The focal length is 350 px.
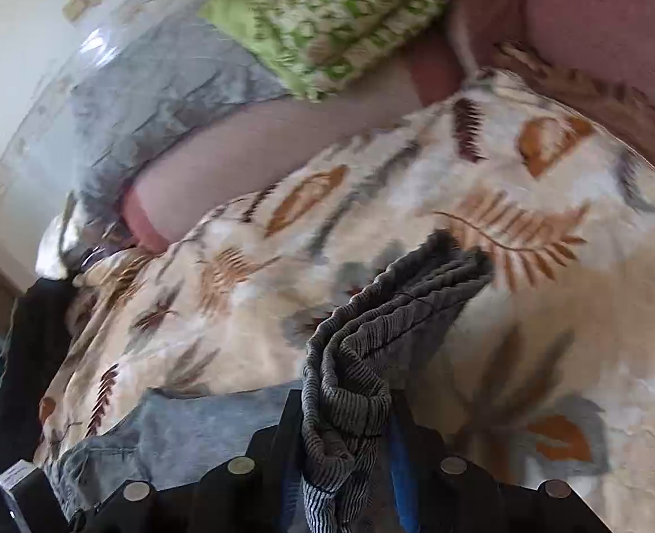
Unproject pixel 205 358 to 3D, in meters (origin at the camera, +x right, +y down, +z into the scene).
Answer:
(-0.152, 0.111, 0.406)

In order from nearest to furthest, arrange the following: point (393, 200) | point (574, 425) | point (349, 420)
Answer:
point (349, 420), point (574, 425), point (393, 200)

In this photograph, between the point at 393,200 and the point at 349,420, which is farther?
the point at 393,200

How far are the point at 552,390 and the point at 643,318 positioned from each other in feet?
0.32

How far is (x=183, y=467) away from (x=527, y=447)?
30.0 centimetres

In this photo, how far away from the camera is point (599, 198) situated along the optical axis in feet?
0.91

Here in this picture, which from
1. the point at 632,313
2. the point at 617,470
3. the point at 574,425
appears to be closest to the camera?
the point at 617,470

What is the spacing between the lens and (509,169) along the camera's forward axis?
0.36 meters

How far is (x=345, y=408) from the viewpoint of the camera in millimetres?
102

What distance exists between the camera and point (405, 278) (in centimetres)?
14.9

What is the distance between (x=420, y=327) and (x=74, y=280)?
102.7 centimetres

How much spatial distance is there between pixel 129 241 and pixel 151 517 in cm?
87.6

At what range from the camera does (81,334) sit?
626 mm

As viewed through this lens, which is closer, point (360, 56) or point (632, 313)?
point (632, 313)

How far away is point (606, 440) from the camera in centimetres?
14.8

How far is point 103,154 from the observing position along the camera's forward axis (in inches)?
25.14

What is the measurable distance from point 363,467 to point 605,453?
6.79 inches

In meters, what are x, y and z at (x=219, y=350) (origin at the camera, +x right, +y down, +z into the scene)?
(-0.131, 0.099, 0.402)

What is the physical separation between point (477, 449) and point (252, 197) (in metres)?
0.59

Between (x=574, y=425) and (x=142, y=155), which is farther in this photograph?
(x=142, y=155)

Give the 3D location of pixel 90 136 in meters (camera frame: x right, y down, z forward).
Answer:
(-0.556, -0.325, 0.651)

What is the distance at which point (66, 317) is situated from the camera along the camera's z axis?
776mm

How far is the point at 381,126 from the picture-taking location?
625 millimetres
